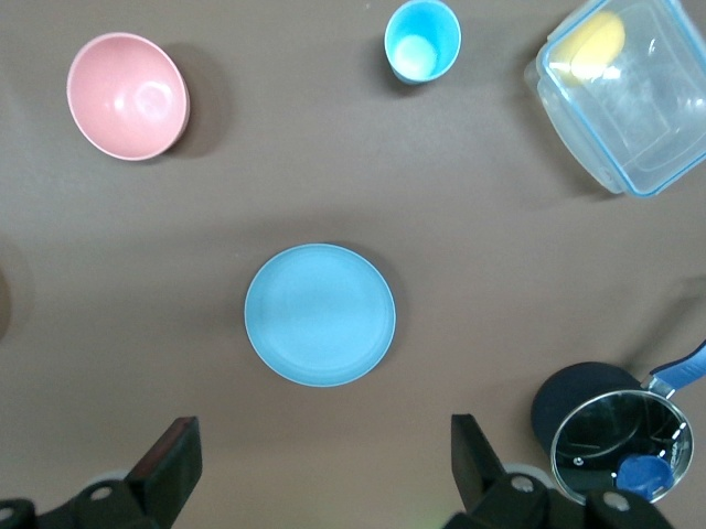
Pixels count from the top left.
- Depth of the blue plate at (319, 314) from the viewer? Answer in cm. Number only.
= 59.1
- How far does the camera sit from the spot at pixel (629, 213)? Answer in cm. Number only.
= 54.9
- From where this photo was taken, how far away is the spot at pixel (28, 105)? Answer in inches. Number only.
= 21.5
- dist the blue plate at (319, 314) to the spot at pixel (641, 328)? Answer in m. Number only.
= 0.445
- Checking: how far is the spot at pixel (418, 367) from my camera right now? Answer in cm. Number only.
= 60.9
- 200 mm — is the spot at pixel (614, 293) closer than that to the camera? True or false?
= False.
